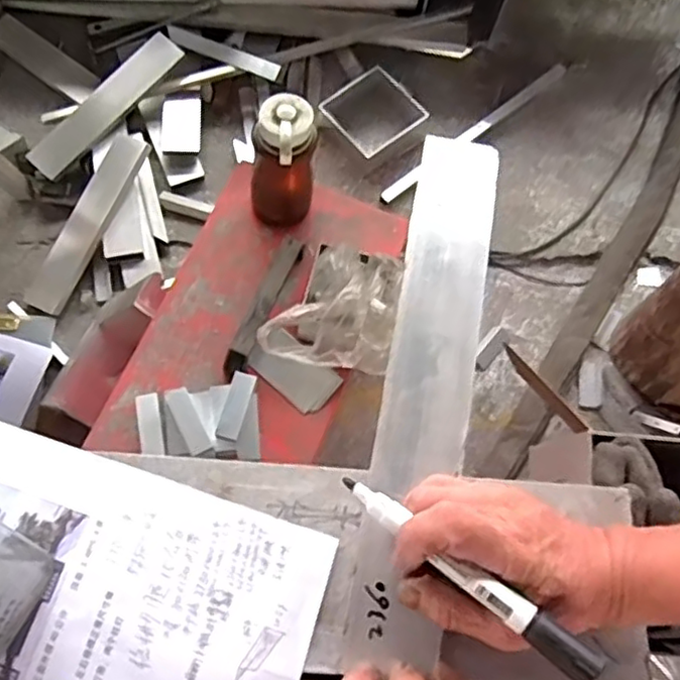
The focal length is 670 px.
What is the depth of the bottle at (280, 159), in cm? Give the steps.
Endpoints: (285, 92), (283, 227)
Real size: about 15.8 cm
Apparent size = sqrt((285 - 283)^2 + (227 - 92)^2) = 135 px
Distance from the camera = focal length * real size / apparent size = 670 * 15.8 / 135 = 78.4 cm
